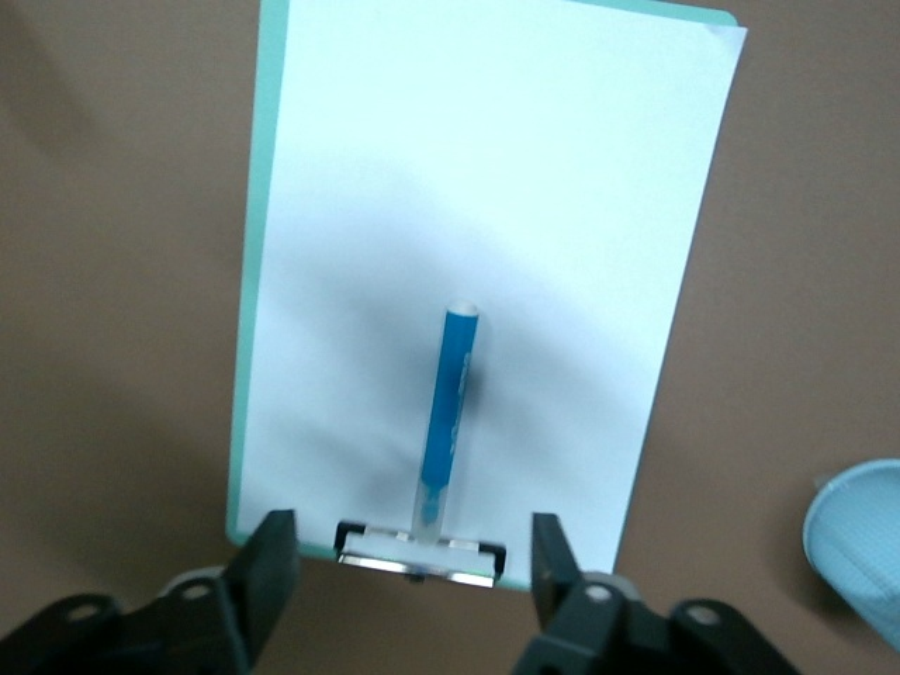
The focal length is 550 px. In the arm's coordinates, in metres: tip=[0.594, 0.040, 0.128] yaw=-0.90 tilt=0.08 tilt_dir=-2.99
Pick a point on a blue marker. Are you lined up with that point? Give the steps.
Blue marker: pixel (447, 408)
Going straight down, the gripper lands at: (438, 414)
Gap right in the image ≈ 0.004 m
Gap up in the image ≈ 0.003 m
Image right, in the arm's axes = (cos(yaw), sin(yaw)) = (cos(-0.90), sin(-0.90)) = (0.622, -0.783)
Image up, in the arm's axes = (-sin(yaw), cos(yaw)) = (0.783, 0.622)
Move = gap right · image right + gap up · image up = 0.004 · (0.622, -0.783) + 0.003 · (0.783, 0.622) = (0.005, -0.001) m
Target = tip + move = (0.594, 0.040) + (0.005, -0.001) = (0.599, 0.039) m
Distance to move = √(0.005² + (-0.001)²) = 0.005 m
Lined up (within 0.02 m)? 0.005 < 0.02, so yes
